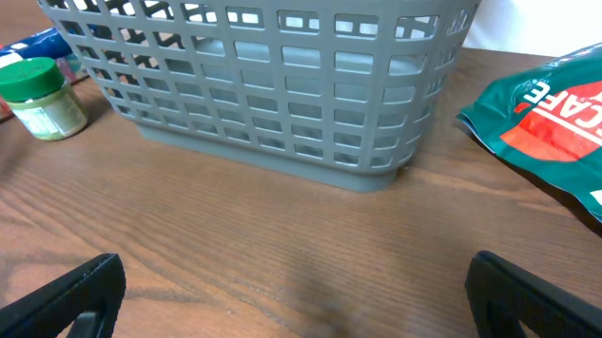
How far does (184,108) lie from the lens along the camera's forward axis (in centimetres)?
29.4

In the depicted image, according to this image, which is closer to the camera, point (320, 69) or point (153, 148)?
point (320, 69)

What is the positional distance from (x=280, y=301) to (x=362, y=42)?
0.18 meters

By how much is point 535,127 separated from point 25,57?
0.63 metres

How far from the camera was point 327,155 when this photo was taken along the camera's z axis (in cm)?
26.8

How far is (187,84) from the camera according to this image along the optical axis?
27.5 centimetres

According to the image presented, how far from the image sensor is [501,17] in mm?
486

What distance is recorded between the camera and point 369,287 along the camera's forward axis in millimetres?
233

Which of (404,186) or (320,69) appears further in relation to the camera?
(404,186)

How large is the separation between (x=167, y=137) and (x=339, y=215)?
0.716ft

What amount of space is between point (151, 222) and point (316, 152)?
165 mm

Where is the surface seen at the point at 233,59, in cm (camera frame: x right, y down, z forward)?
(-4.9, -7.9, 22.2)

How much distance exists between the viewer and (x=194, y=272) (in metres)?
0.25

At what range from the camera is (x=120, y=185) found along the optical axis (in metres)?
0.32

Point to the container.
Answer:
[263,93]

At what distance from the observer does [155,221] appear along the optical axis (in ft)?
0.93

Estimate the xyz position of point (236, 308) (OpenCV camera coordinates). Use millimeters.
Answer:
(-47, 102, 225)

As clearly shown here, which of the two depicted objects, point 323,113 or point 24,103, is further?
point 24,103
